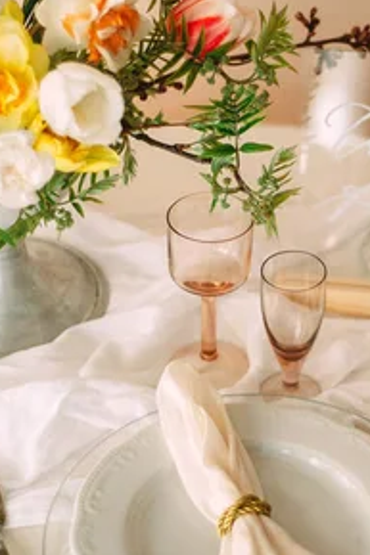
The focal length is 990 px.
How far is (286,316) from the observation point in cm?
101

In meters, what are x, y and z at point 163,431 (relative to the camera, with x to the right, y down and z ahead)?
(-0.02, 0.14, 0.92)

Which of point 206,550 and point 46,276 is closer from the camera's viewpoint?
point 206,550

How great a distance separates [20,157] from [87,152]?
0.19 ft

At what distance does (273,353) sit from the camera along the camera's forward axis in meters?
1.11

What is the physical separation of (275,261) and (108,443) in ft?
0.86

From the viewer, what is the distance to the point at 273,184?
94 cm

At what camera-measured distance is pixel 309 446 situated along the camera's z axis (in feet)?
3.05

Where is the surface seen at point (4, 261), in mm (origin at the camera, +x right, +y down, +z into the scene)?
(-200, -18, 1116)

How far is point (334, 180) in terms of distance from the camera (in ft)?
4.23

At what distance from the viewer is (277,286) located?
39.5 inches

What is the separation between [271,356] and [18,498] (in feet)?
1.06

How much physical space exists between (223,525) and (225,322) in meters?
0.41

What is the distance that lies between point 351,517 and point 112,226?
0.61 metres

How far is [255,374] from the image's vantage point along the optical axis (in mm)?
1081

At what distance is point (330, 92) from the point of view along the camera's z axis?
126cm

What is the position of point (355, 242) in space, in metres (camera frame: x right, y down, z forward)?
(0.23, -0.05, 1.32)

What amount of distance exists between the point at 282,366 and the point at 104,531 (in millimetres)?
303

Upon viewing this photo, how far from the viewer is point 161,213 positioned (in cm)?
142

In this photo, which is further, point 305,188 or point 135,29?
point 305,188

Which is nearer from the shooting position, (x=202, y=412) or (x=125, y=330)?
(x=202, y=412)
